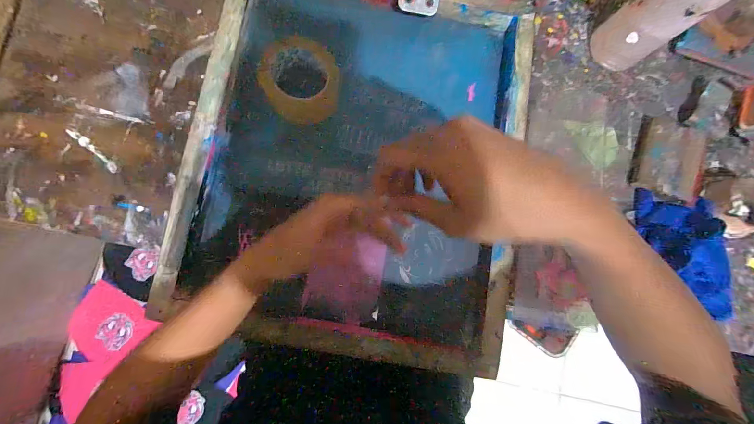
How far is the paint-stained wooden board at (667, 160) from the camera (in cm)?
49.0
